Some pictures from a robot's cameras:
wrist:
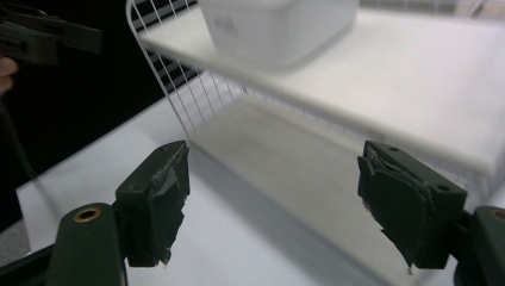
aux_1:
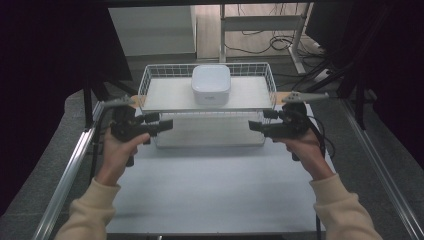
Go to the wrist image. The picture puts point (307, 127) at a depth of 43.3 cm.
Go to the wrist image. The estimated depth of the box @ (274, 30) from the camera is 23.6 cm.
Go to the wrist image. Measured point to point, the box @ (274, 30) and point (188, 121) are 34.1 cm apart.
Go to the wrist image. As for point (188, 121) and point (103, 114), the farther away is point (103, 114).
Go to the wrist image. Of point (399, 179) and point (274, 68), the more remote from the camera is point (274, 68).
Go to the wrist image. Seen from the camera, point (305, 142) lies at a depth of 41.0 cm.
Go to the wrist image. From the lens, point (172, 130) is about 52.7 cm away.
